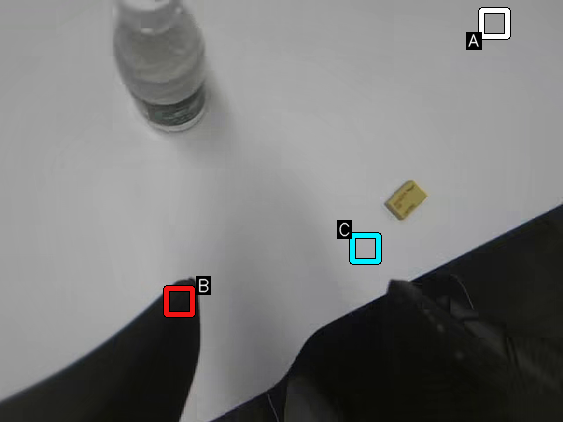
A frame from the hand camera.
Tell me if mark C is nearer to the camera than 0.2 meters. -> No.
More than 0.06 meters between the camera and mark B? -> Yes.
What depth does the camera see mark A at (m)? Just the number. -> 0.435
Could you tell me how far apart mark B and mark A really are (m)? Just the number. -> 0.453
